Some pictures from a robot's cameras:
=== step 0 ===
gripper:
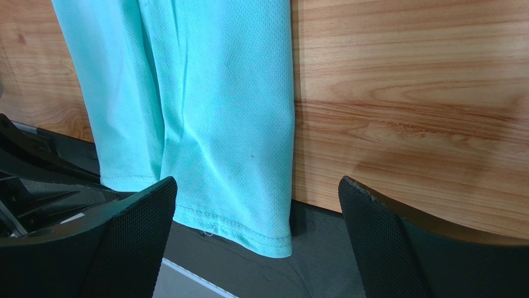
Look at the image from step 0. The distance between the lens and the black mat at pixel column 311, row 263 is 192 mm.
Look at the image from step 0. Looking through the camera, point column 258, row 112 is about 165 mm away.
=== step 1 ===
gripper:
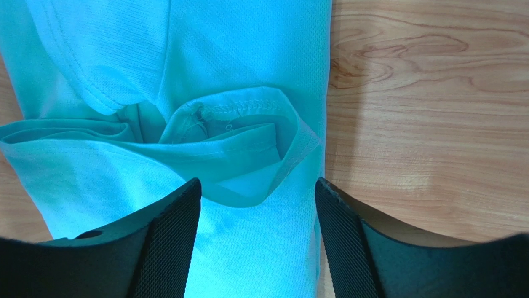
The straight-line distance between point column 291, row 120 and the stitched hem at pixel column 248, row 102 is 29 mm.
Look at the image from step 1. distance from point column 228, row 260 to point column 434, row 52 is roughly 189 mm
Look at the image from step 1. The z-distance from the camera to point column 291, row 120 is 160 mm.
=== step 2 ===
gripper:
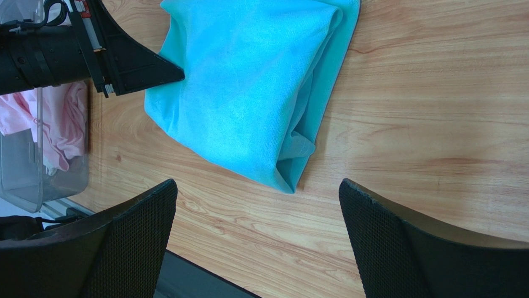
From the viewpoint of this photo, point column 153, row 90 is 324 mm away.
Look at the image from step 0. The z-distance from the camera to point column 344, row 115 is 148 mm.
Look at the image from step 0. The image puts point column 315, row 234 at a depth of 183 mm.
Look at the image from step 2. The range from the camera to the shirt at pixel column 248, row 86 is 251 mm.
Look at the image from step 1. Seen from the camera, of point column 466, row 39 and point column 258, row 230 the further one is point column 258, row 230.
